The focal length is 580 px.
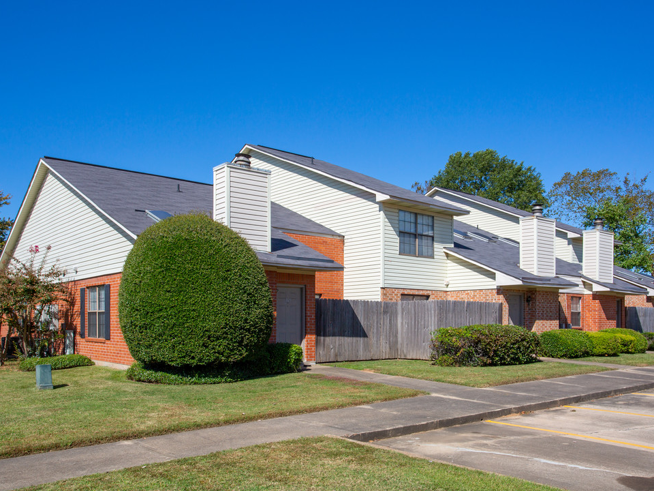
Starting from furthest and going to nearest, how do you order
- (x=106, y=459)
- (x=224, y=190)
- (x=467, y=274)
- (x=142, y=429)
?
1. (x=467, y=274)
2. (x=224, y=190)
3. (x=142, y=429)
4. (x=106, y=459)

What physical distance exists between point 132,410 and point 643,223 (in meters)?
44.8

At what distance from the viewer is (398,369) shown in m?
15.6

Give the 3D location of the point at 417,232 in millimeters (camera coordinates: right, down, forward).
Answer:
(3513, -490, 22495)

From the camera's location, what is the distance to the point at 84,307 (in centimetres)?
1801

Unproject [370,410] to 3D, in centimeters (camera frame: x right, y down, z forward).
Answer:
(76, 285, 1000)

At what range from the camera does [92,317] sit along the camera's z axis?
17.7 metres

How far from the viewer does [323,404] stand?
1034cm

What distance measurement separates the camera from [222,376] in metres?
12.9

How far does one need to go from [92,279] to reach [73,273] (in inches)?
70.3

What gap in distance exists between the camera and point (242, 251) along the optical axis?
13109 millimetres

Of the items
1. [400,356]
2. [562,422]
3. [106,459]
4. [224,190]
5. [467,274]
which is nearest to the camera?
[106,459]

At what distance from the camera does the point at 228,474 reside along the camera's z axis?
20.6ft

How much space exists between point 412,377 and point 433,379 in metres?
0.63

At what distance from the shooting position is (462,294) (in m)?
22.7

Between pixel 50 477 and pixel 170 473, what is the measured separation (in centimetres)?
127

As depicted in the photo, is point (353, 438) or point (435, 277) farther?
point (435, 277)

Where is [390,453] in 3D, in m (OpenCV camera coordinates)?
(0.79, 2.58, 7.18)

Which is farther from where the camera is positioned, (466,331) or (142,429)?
(466,331)

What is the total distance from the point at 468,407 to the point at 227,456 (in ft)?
16.7

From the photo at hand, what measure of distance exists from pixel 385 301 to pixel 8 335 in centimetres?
1207

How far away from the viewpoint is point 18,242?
24.7 m

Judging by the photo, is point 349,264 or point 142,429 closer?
point 142,429
